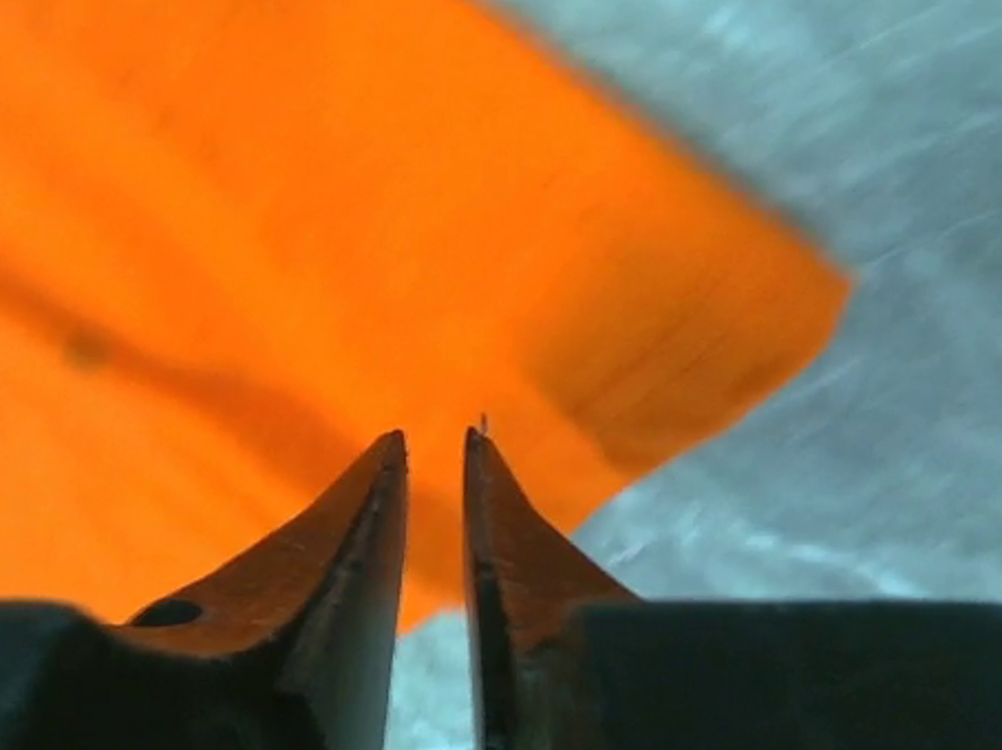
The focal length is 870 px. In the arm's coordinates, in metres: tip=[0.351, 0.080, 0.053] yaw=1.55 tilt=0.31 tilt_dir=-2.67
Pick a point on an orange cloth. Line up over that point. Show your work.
Orange cloth: at (153, 195)
Where the gripper would land: (467, 329)
Offset right in the image ≈ -0.065 m
Offset up in the image ≈ 0.027 m
Image right, in the arm's axes = (cos(yaw), sin(yaw)) = (cos(1.55), sin(1.55)) = (0.021, 1.000)
Image up, in the arm's axes = (-sin(yaw), cos(yaw)) = (-1.000, 0.021)
Move = offset right · image right + offset up · image up = -0.065 · (0.021, 1.000) + 0.027 · (-1.000, 0.021) = (-0.028, -0.064) m
New position = tip + move = (0.351, 0.080) + (-0.028, -0.064) = (0.323, 0.016) m
Length of the move = √((-0.028)² + (-0.064)²) = 0.070 m
Already lined up (within 0.02 m)? 0.070 ≥ 0.02, so no
